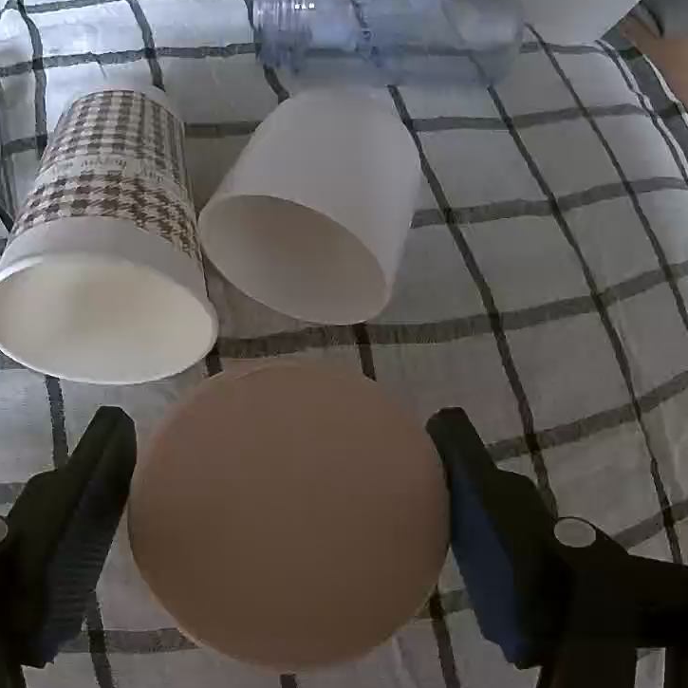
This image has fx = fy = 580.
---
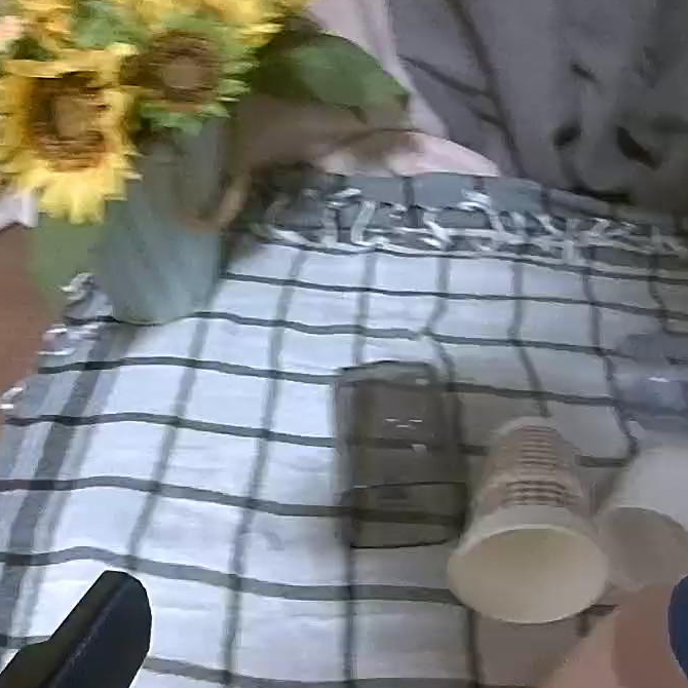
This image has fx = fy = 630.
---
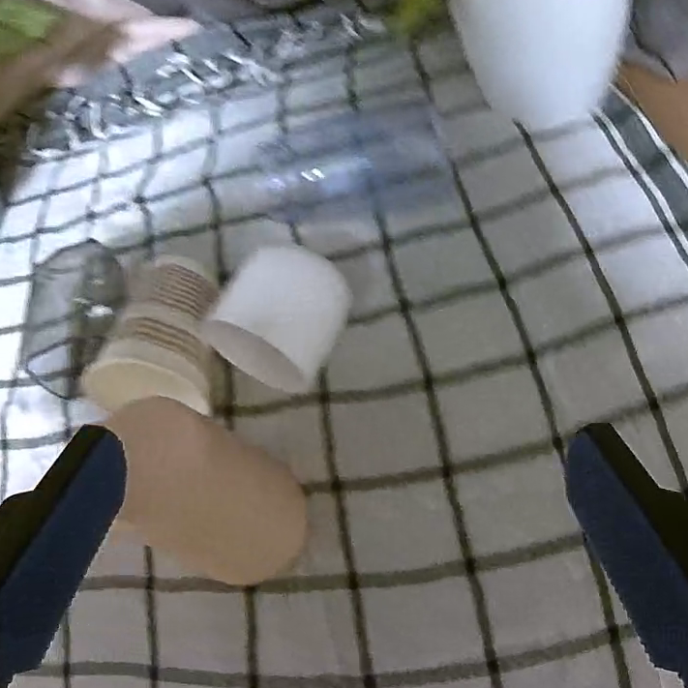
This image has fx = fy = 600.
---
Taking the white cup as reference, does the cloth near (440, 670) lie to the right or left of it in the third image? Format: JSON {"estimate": "right"}
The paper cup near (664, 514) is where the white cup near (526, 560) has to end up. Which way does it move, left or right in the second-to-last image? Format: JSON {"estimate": "right"}
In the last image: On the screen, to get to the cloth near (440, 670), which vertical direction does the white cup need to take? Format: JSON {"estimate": "down"}
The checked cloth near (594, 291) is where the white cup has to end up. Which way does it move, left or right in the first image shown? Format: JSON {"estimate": "right"}
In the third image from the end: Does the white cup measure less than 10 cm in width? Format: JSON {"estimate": true}
